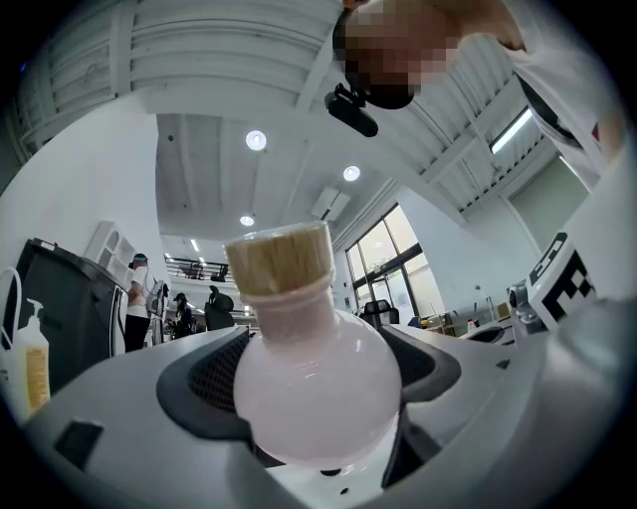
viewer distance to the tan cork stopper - 0.06 m
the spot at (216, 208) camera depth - 5.72 m
